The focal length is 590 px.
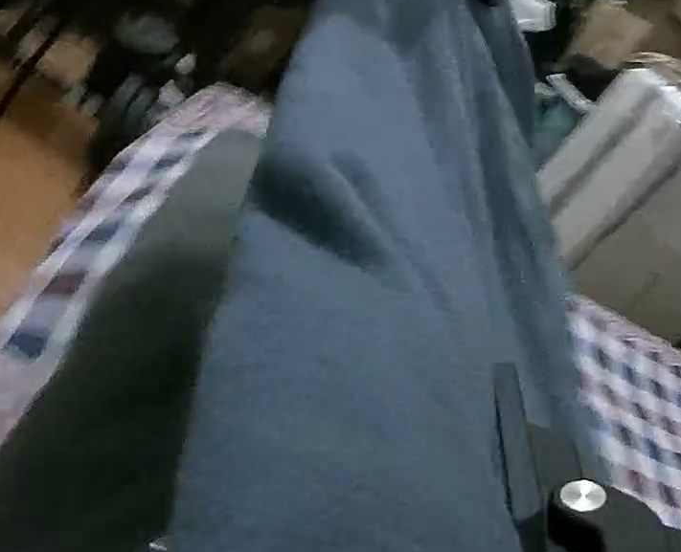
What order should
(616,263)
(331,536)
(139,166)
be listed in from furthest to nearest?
(616,263)
(139,166)
(331,536)

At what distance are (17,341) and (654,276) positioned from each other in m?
1.071

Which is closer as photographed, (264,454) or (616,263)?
(264,454)

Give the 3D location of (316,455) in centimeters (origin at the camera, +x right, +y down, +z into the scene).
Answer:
(-0.4, 2.3, 7.3)

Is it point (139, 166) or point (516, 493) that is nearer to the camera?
point (516, 493)

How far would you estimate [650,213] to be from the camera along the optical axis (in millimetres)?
939

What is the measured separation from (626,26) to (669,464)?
1152 millimetres

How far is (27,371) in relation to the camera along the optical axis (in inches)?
9.90

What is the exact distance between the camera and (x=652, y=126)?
0.933 m

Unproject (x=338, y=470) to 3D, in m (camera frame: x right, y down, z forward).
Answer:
(-0.001, 0.025, 0.072)

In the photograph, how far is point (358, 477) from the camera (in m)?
0.072

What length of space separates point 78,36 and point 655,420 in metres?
1.237

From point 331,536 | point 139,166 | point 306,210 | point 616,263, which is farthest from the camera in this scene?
point 616,263

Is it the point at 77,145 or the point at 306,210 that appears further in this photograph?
the point at 77,145

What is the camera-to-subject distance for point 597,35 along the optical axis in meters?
1.287

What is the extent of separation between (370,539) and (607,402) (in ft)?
1.470

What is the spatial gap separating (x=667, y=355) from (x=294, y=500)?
2.109ft

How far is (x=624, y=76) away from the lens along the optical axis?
107.5 cm

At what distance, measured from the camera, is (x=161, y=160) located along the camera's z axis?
41.8cm

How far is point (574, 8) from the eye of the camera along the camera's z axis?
1391mm

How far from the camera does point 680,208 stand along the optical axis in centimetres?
92.3

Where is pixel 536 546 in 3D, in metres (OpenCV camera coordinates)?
(0.027, 0.040, 0.076)

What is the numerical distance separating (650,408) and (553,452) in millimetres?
483
